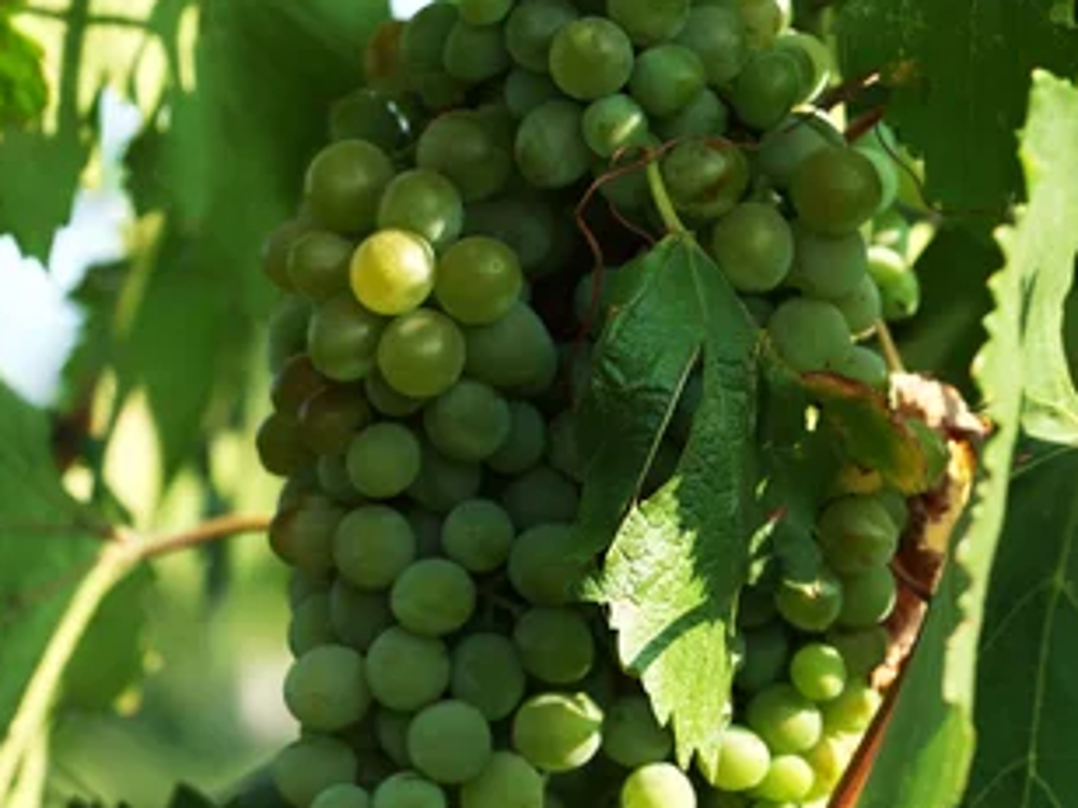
> Depth of the green leaf near column 694, row 501 from the viewer? No need to be exact.
582 mm
> Verify: the spot at pixel column 215, row 187 has smaller depth from the camera than the spot at pixel column 344, row 554.
no
> Camera-to-grape bunch range? No need to be exact.
614 mm
> What's the distance from my viewpoint to the spot at pixel column 411, row 103? No need to be exact.
649 mm
> Roughly how far is the grape bunch near column 481, row 554 from the green leaf near column 694, row 501 in the actual scene? No need to be exact.
46 mm
> Say the depth of the spot at pixel column 341, row 578. No need to be exact.
632 mm
> The spot at pixel column 341, row 578 and the spot at pixel column 411, row 103: distance? No need to be exact.
85 mm
